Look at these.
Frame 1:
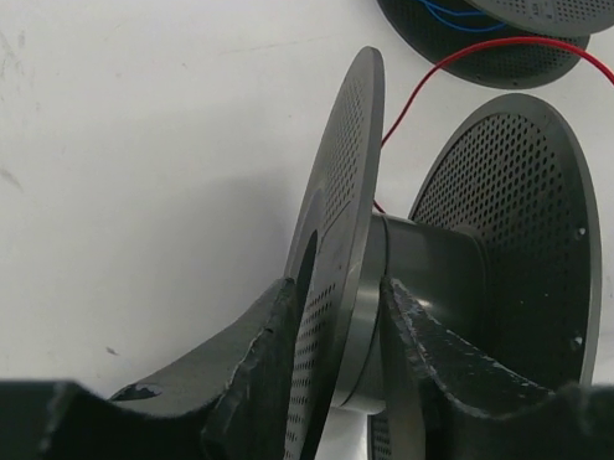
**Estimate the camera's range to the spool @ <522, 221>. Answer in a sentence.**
The camera is 18.3 cm from the spool @ <522, 221>.

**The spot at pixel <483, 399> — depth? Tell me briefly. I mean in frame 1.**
Approximately 6.8 cm.

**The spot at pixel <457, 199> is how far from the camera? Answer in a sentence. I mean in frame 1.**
It's about 23.2 cm away.

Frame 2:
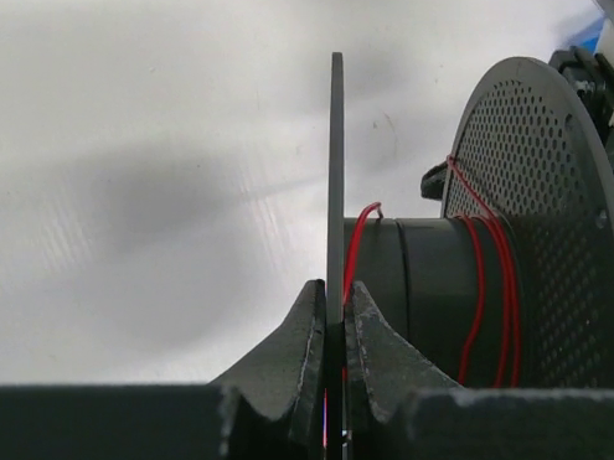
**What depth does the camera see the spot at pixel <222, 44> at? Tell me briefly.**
Approximately 40.3 cm.

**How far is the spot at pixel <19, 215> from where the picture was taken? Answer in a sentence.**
It's roughly 33.8 cm from the lens.

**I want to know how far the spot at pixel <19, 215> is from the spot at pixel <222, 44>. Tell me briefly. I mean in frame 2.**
Straight line: 18.6 cm.

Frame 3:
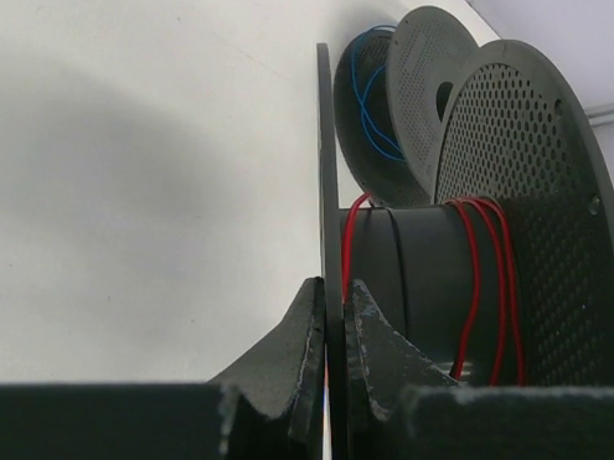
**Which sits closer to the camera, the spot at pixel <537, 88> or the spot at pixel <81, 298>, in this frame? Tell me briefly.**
The spot at pixel <537, 88>.

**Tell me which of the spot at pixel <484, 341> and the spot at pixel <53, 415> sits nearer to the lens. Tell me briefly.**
Looks like the spot at pixel <53, 415>.

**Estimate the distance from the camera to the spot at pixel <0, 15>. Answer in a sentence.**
That's 31.0 cm.

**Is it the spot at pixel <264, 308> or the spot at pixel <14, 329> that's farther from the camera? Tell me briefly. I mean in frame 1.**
The spot at pixel <14, 329>, I'd say.

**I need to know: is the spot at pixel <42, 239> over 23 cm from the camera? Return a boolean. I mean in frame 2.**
True

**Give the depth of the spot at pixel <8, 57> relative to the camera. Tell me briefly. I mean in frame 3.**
About 31.1 cm from the camera.

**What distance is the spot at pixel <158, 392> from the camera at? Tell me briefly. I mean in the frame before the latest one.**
3.2 cm or so.

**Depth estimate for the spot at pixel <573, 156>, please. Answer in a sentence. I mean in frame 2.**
That's 14.0 cm.

